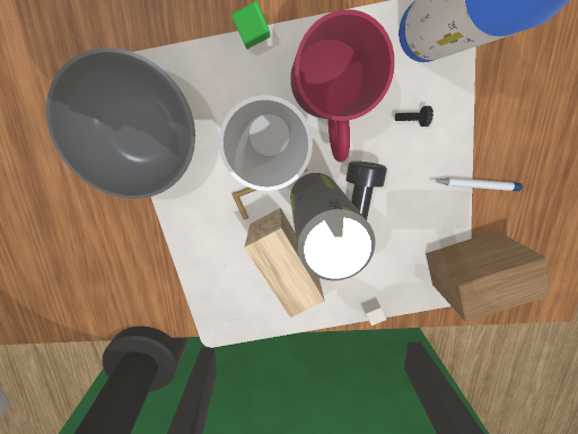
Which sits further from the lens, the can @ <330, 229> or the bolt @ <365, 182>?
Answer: bolt
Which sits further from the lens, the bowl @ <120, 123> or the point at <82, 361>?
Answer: point at <82, 361>
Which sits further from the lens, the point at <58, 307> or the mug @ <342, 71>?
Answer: point at <58, 307>
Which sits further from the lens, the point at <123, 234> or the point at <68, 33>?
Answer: point at <123, 234>
